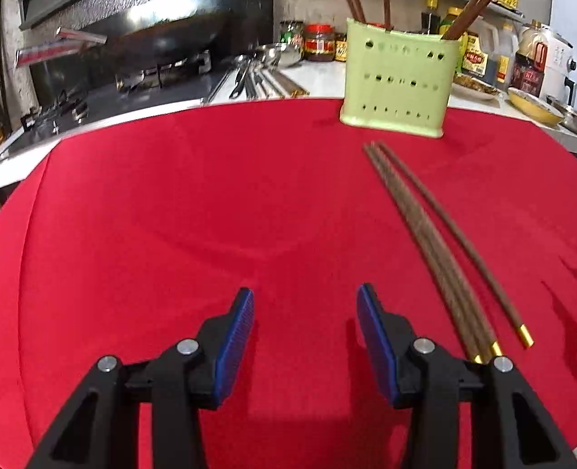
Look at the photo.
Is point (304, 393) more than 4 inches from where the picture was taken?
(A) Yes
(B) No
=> A
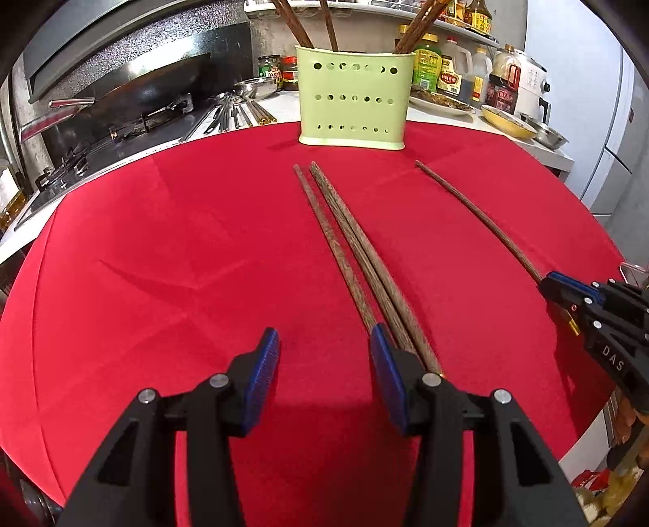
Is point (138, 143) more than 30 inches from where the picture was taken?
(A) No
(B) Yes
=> A
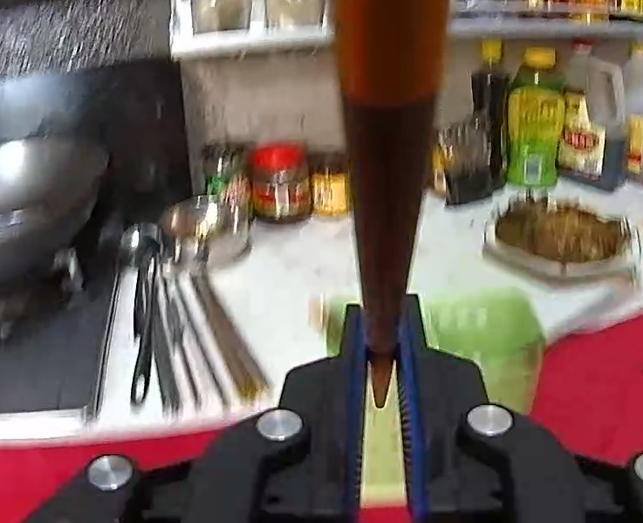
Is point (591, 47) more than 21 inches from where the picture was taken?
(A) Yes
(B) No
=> A
